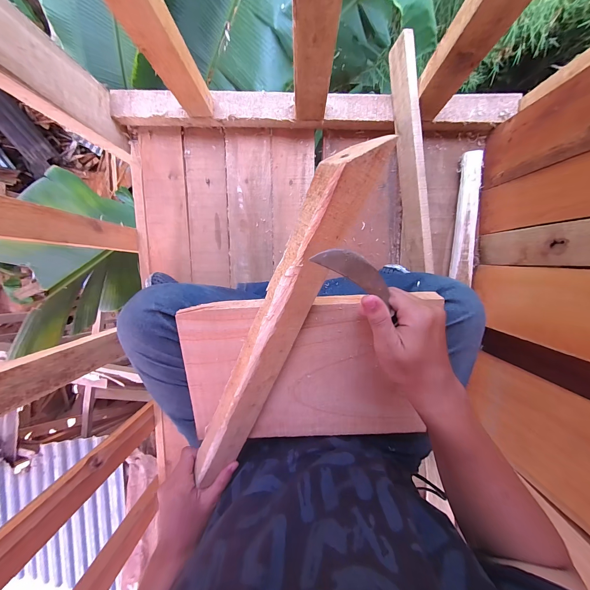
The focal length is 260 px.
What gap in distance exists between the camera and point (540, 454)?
400mm

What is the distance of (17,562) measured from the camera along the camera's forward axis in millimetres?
321

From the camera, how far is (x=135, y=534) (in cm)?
53.9

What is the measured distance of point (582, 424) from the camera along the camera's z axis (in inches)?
13.63

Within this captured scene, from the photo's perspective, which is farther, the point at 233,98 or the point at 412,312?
the point at 233,98

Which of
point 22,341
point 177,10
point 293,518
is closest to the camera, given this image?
point 293,518

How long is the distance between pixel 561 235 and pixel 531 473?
1.217 ft

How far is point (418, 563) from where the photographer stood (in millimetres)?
207

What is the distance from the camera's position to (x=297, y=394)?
0.356 metres

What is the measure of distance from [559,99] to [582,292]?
0.888ft

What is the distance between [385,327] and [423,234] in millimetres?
295

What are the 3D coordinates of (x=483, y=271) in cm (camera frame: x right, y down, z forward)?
(37.6, -4.6, 52.5)

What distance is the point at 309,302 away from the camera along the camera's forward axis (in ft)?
0.941

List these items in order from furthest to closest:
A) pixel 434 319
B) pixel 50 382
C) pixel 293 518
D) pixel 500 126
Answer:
pixel 500 126 → pixel 50 382 → pixel 293 518 → pixel 434 319

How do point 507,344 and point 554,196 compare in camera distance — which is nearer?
point 554,196

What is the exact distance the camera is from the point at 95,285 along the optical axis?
87.2cm

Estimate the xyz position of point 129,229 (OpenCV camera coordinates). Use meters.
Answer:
(-0.337, -0.133, 0.535)

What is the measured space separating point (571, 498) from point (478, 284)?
34.6 cm

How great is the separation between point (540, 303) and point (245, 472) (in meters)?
0.507

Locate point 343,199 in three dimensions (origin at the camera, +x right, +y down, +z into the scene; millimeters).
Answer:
(45, -88, 241)

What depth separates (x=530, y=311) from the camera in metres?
0.422

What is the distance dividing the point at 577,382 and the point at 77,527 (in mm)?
2338

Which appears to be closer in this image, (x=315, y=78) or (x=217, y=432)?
(x=217, y=432)
